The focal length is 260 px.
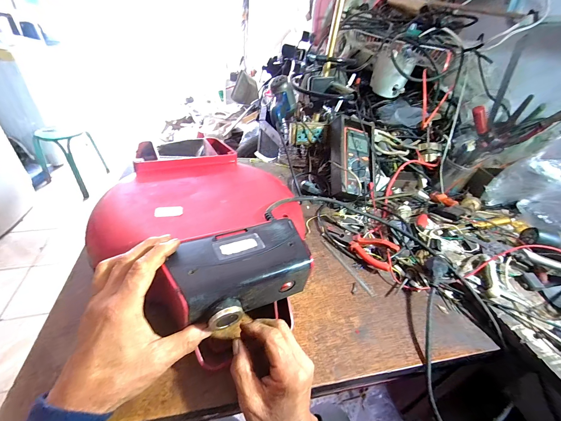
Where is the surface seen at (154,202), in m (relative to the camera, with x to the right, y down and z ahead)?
(-0.191, -0.013, 0.390)

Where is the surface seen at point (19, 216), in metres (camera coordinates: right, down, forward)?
(-1.628, 0.039, 1.607)

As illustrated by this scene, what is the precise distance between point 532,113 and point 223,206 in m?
0.953

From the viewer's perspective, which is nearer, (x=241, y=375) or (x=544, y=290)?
(x=241, y=375)

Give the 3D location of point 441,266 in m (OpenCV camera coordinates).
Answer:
(0.274, 0.096, 0.439)

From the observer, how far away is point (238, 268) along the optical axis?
0.914 ft

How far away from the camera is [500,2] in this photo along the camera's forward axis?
840mm

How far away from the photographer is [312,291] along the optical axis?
0.437m

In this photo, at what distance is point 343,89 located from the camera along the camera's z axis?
65.9cm

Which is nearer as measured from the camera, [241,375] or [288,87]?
[241,375]

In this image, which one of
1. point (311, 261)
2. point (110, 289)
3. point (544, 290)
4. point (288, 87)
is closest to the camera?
point (110, 289)

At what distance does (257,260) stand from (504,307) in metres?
0.421

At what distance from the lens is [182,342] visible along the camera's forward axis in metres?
0.254

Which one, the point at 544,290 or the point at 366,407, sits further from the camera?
the point at 366,407

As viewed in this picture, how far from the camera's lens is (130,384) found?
22.3 cm

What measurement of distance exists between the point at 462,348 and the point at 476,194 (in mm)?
453

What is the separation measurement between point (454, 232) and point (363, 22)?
35.53 inches

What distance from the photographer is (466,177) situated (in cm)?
70.2

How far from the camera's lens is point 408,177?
73.8cm

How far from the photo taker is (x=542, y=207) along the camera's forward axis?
22.74 inches

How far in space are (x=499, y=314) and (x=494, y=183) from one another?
0.395 metres

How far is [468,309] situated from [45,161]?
261.9 cm

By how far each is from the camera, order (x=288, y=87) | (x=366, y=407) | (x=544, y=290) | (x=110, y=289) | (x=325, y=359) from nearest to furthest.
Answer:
(x=110, y=289) → (x=325, y=359) → (x=544, y=290) → (x=288, y=87) → (x=366, y=407)
